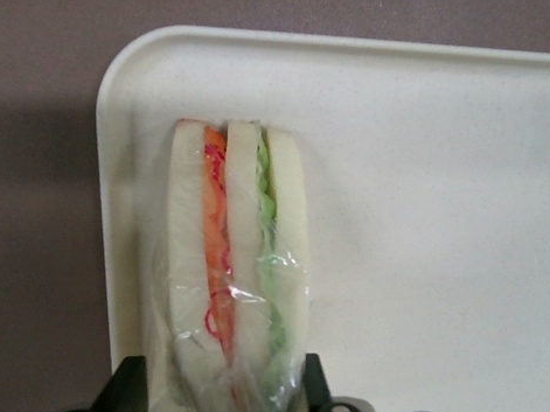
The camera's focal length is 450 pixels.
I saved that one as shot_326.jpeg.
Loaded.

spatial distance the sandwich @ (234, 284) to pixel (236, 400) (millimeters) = 34
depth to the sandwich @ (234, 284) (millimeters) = 141
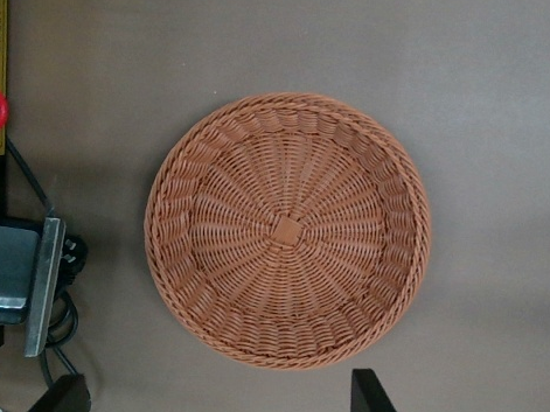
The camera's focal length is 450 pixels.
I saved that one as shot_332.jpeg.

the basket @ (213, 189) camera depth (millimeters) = 502
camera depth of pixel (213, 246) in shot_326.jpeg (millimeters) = 144
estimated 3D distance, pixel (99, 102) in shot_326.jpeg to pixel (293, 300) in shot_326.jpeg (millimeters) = 107
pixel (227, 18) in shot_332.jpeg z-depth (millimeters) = 484
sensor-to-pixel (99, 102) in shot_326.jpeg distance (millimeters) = 178
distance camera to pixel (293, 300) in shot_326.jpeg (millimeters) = 143
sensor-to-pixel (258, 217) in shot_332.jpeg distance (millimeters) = 506
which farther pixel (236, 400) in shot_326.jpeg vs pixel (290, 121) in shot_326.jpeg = pixel (290, 121) in shot_326.jpeg
